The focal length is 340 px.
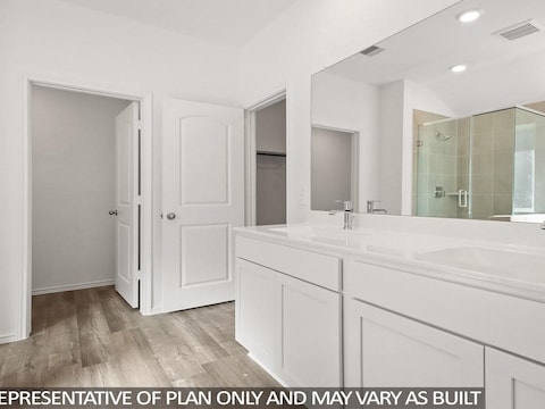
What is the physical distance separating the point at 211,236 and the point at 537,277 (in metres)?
2.57

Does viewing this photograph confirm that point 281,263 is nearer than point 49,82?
Yes

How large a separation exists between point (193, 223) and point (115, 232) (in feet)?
4.50

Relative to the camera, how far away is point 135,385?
5.94 feet

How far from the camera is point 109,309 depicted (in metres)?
3.06

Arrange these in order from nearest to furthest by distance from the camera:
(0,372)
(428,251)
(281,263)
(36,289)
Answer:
(428,251)
(281,263)
(0,372)
(36,289)

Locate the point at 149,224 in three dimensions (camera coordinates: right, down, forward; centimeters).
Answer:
(-103, 17, 292)

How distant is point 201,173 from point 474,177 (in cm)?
218

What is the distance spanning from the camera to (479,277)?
34.5 inches

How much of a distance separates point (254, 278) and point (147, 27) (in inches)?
92.0

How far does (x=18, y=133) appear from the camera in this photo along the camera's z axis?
242 cm

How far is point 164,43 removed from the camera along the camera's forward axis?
3.00 metres

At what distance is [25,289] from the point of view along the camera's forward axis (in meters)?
2.45

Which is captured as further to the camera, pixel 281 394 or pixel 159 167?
pixel 159 167

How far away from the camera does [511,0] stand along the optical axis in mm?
1319

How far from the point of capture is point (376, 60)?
190 cm

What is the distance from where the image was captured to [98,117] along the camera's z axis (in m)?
3.80

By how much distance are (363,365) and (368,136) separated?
48.2 inches

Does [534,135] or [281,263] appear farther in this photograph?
[281,263]

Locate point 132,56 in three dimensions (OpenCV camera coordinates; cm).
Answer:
(-115, -122, 286)

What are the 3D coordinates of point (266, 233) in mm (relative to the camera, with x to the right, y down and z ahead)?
(-31, 152, 1807)

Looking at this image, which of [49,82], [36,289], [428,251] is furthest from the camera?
[36,289]

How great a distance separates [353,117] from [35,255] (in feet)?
11.1
